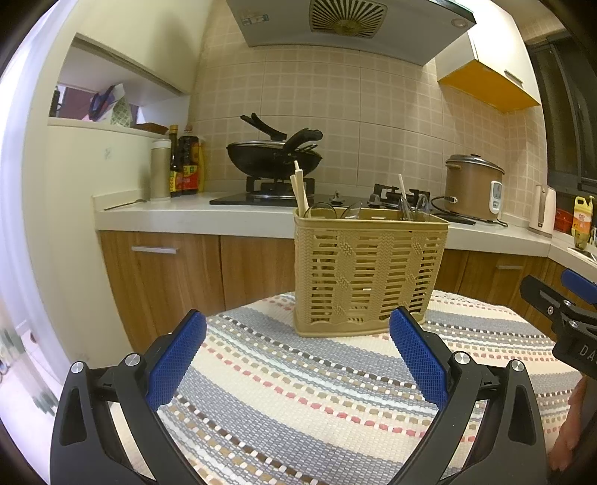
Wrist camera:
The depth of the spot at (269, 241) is 17.9 inches.
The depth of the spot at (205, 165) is 37.9 inches.
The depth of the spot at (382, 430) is 5.4 inches.
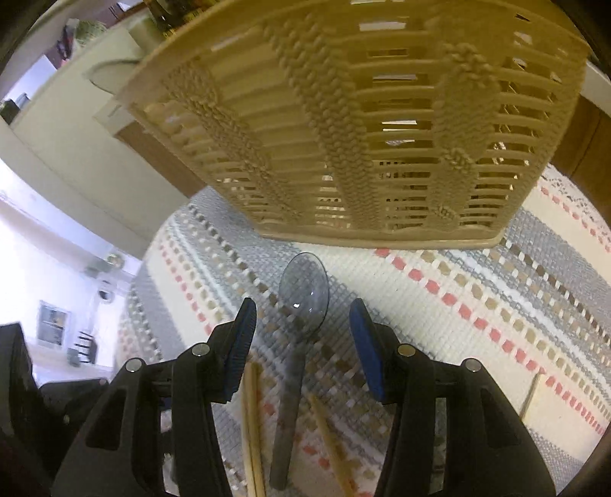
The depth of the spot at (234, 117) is 2.8 inches.
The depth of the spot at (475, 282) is 4.4 inches.
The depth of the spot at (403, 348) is 3.0 inches.
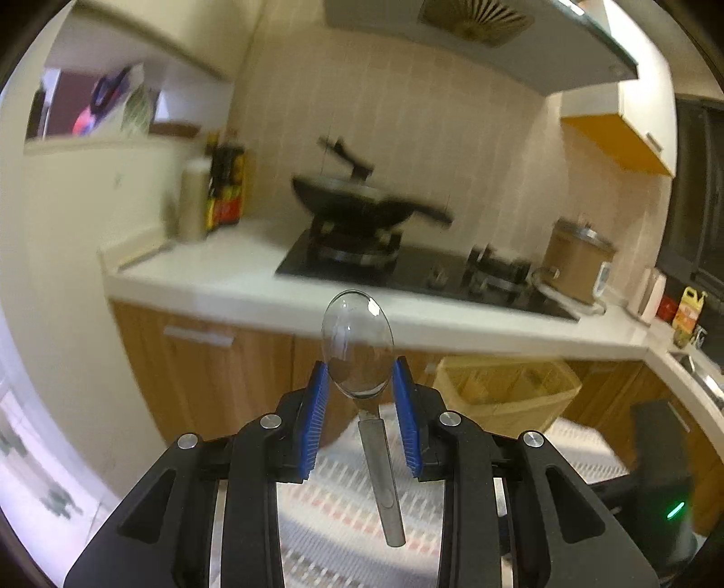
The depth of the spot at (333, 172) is 33.5 inches.
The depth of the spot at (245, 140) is 30.6 inches.
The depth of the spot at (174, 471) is 2.1 inches.
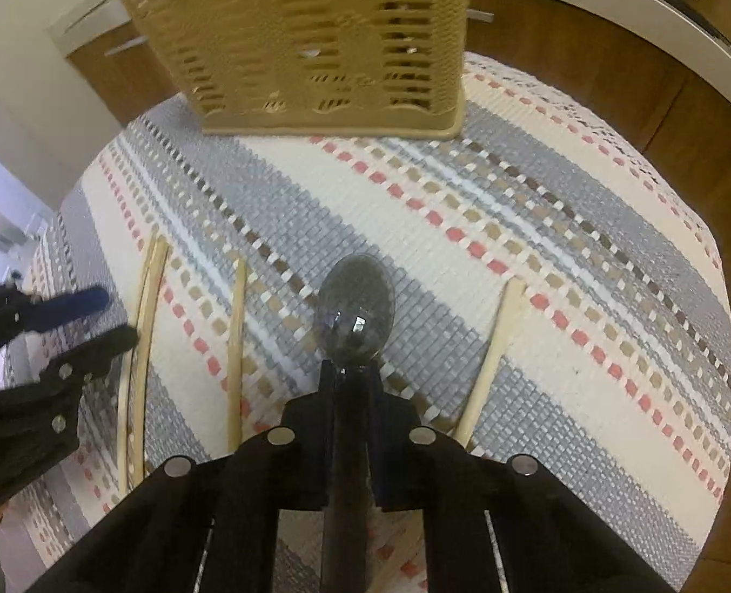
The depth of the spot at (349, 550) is 4.0 inches.
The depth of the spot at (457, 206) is 6.2 inches.
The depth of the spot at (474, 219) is 6.0 inches.
